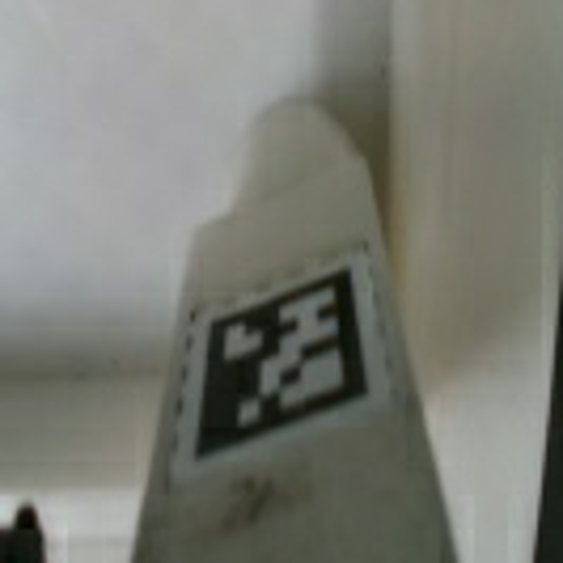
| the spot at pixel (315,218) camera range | 4.2 inches. |
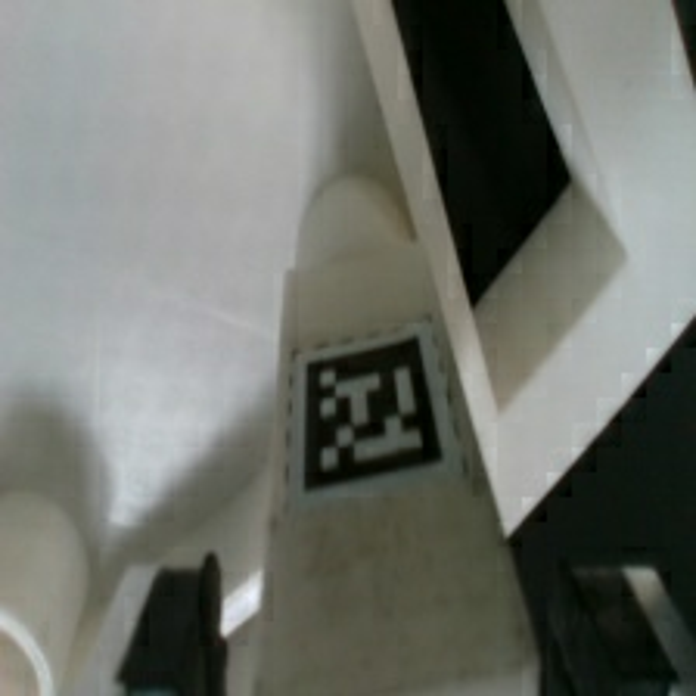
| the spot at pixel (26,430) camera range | 5.7 inches. |
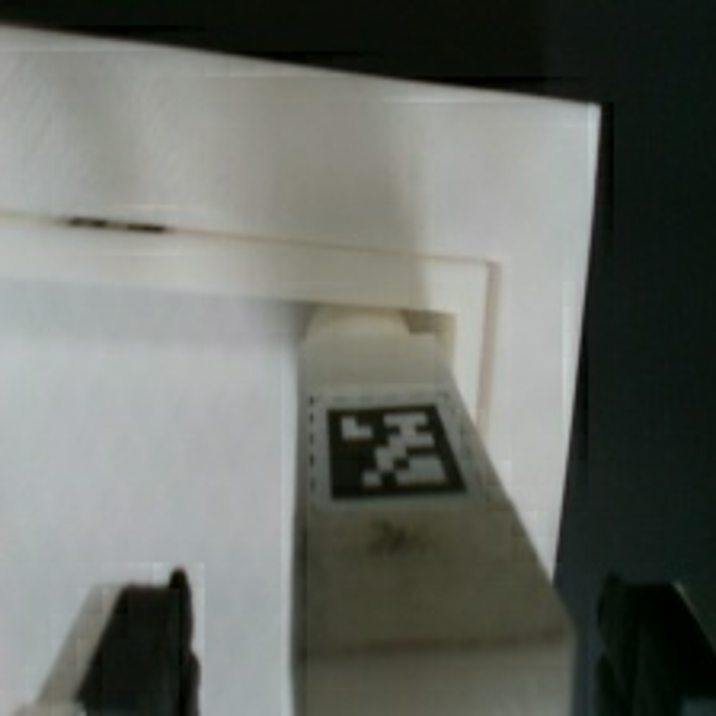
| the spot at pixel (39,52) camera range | 3.9 inches. |
